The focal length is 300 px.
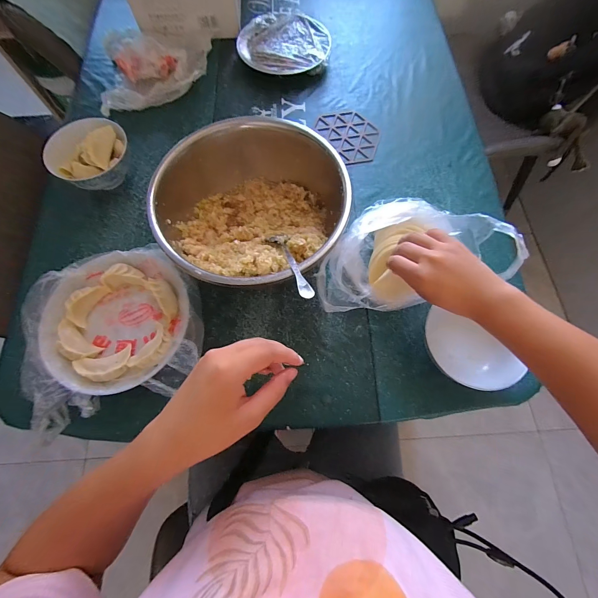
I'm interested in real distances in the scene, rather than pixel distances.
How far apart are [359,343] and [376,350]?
0.085 feet

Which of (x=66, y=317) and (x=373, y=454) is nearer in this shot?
(x=66, y=317)

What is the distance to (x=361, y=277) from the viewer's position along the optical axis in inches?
16.99

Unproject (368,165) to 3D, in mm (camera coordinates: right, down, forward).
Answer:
(124, -240, 528)

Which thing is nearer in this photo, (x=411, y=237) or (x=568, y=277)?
(x=411, y=237)

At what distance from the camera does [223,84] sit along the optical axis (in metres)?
0.602

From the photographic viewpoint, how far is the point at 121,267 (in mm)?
421

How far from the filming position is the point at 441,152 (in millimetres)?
534

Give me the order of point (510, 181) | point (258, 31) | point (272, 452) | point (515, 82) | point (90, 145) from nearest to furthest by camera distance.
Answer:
point (90, 145), point (272, 452), point (258, 31), point (515, 82), point (510, 181)

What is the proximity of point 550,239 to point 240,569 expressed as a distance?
1.617 m

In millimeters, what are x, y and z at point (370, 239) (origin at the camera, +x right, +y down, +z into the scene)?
(113, -94, 465)

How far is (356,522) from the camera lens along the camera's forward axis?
0.249m

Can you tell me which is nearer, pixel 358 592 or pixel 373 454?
pixel 358 592

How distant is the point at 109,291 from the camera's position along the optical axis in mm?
441

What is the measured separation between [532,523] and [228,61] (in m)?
1.554

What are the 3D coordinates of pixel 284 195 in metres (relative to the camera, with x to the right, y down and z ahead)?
(-0.023, -0.167, 0.475)

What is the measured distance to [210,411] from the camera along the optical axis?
0.714ft

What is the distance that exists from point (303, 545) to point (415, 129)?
2.090 feet

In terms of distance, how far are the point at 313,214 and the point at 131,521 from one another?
428 mm

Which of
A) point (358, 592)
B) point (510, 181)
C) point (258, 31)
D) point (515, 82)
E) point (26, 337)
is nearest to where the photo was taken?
point (358, 592)

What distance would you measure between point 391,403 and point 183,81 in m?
0.676

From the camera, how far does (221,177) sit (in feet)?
1.609

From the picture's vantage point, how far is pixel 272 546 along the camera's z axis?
0.229 m
